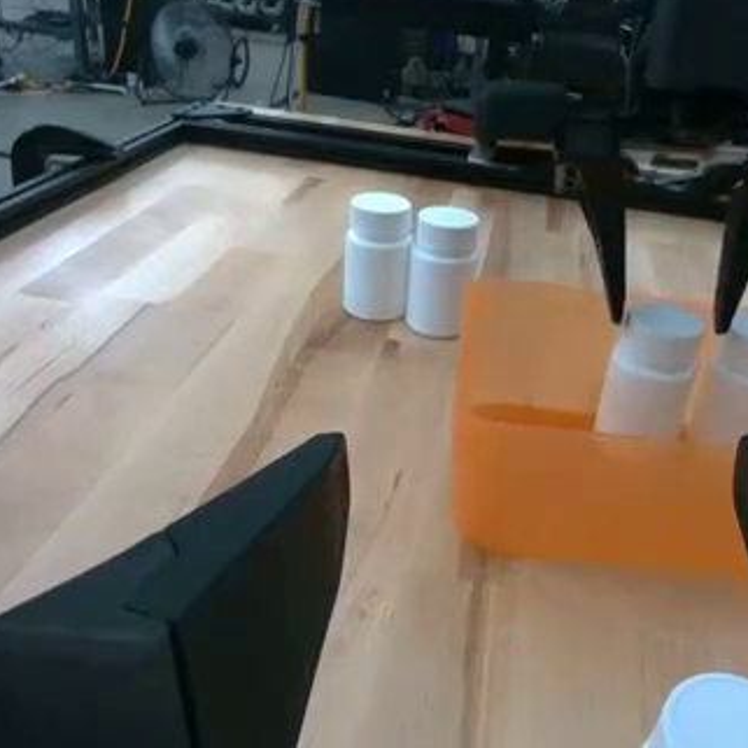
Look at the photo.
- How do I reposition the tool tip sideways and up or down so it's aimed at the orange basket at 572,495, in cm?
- right by 2.5 cm / down by 9.8 cm
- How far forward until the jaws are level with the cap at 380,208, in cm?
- 33.4 cm
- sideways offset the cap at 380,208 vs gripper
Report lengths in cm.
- left by 6.6 cm
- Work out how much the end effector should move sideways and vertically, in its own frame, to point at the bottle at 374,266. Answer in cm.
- left by 7.2 cm / down by 5.8 cm
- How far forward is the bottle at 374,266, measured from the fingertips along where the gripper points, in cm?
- 33.2 cm
